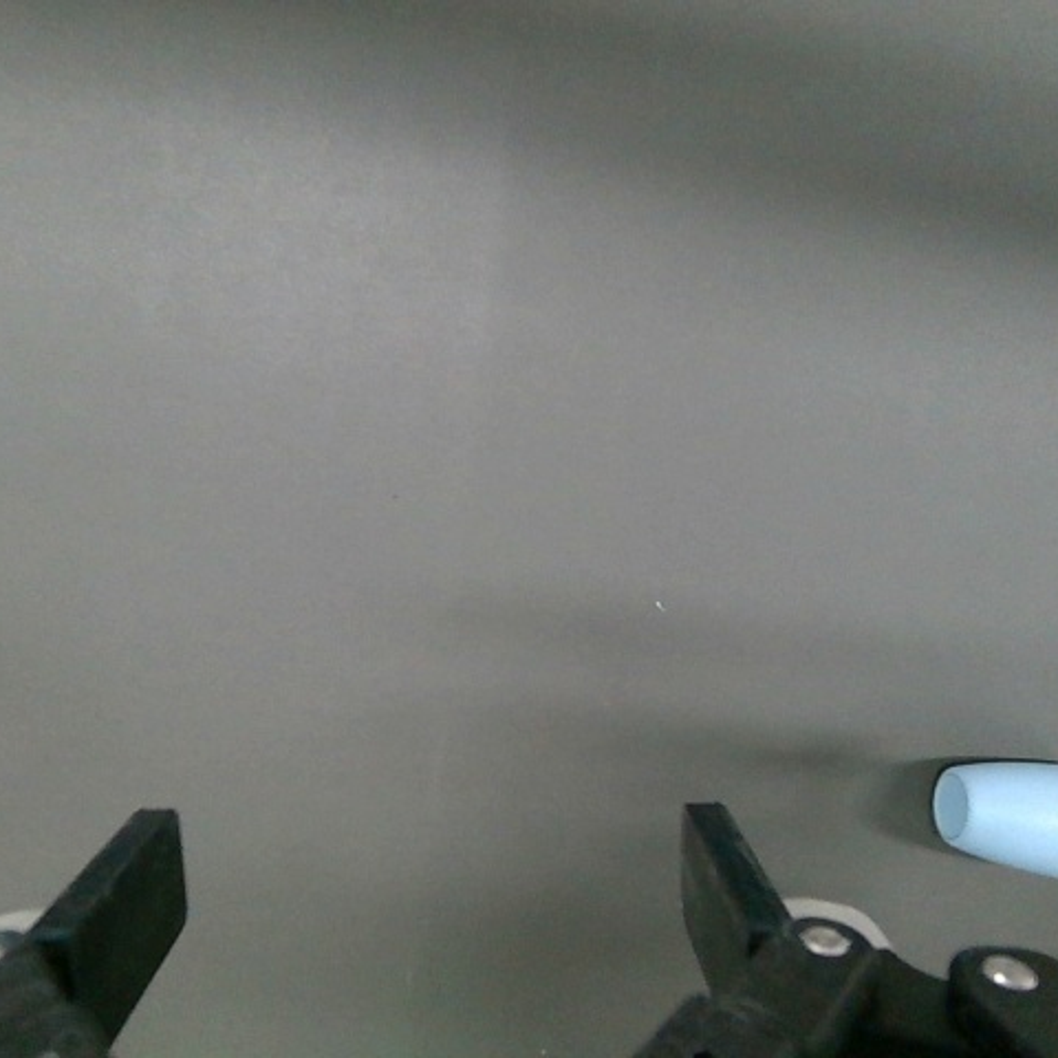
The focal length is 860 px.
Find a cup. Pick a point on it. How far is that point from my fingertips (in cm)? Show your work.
Where the fingertips would meet: at (436, 861), depth ≈ 16.4 cm
Cup: at (1043, 821), depth ≈ 54.4 cm
Ahead = object depth - fingertip depth = 54.4 - 16.4 = 38.0 cm
Right of the fingertips ≈ 36.6 cm
Down from the fingertips ≈ 11.9 cm
Straight-line distance = √(ahead² + right² + down²) = √(38.0² + 36.6² + 11.9²) = 54.1 cm
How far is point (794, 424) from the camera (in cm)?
55.9
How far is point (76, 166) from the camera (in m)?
0.515
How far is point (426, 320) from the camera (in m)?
0.539
